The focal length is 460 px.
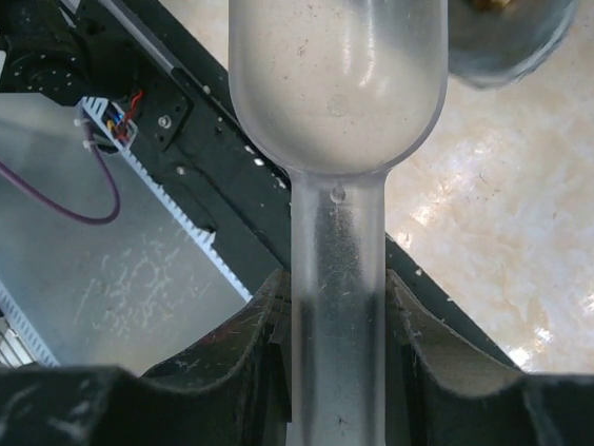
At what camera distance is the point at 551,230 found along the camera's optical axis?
326mm

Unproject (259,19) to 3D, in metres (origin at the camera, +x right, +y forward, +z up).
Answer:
(-0.009, 0.112, 0.050)

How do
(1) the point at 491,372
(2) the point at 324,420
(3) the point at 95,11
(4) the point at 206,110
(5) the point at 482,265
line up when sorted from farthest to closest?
(3) the point at 95,11, (4) the point at 206,110, (5) the point at 482,265, (2) the point at 324,420, (1) the point at 491,372

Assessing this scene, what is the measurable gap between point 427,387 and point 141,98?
51.9 cm

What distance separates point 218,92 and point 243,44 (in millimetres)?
388

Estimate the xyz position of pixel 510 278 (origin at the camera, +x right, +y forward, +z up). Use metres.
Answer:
(0.171, 0.349, -0.045)

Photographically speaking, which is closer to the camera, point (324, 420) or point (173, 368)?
point (173, 368)

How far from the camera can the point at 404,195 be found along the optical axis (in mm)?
385

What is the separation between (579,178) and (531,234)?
0.054 meters

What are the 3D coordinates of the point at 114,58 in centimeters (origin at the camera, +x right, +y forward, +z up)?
(-18.4, 48.3, 16.8)

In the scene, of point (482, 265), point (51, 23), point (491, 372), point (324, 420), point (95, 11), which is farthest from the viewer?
point (95, 11)

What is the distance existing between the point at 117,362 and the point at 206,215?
0.875 ft

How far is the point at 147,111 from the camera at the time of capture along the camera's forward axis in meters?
0.516

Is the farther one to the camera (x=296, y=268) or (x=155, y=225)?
(x=155, y=225)

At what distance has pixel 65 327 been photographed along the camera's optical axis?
677 millimetres

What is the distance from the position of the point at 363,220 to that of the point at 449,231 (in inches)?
10.97

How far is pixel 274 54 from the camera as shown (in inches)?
4.35

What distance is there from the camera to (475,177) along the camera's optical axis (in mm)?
350

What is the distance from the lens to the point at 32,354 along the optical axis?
0.738 m

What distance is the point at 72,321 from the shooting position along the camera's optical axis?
2.188 feet

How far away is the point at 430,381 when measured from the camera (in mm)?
61

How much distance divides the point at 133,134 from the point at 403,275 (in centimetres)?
34.7

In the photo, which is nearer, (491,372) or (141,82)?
(491,372)
